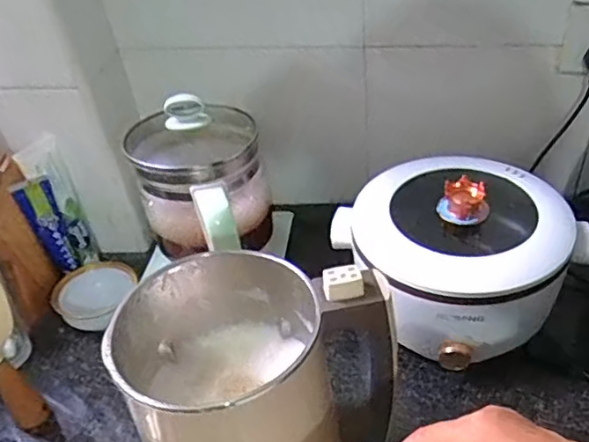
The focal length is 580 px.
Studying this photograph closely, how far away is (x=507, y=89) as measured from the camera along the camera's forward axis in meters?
0.80

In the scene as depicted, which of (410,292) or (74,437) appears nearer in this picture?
(410,292)

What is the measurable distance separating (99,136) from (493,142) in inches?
21.30

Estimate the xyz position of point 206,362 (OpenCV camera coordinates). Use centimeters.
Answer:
(-7.5, 12.8, 53.2)

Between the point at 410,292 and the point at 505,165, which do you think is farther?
the point at 505,165

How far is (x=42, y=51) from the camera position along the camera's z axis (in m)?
0.74

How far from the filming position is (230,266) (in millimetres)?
512

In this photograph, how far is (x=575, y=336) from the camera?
637 mm

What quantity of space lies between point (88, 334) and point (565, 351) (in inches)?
23.10

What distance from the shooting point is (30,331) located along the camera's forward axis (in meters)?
0.77

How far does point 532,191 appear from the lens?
0.68 metres

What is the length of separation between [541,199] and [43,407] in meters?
0.61

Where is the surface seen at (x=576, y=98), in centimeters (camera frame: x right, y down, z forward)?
(39.8, -17.3, 78.8)

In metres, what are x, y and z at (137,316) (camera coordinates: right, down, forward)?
(-0.126, 0.081, 0.507)

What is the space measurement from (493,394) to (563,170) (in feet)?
1.36

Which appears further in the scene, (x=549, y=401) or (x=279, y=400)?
(x=549, y=401)

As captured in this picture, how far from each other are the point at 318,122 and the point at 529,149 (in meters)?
0.32

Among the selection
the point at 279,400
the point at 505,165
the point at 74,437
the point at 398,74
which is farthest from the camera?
the point at 398,74

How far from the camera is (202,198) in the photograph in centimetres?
67.4

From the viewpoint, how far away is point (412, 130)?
86.3 cm

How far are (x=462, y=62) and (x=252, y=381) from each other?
0.51m

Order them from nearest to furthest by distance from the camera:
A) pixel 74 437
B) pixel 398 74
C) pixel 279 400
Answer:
pixel 279 400
pixel 74 437
pixel 398 74

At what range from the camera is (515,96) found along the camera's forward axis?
80.4cm
